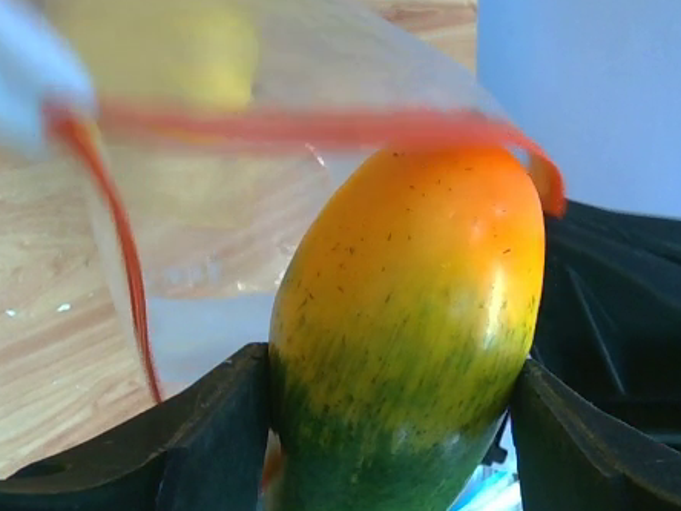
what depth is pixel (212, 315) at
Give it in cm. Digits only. 40.7
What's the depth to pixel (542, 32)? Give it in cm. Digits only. 63.1
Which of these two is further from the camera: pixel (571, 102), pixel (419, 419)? pixel (571, 102)
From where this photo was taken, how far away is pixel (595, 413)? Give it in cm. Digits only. 9.9
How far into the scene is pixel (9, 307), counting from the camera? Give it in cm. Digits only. 30.1
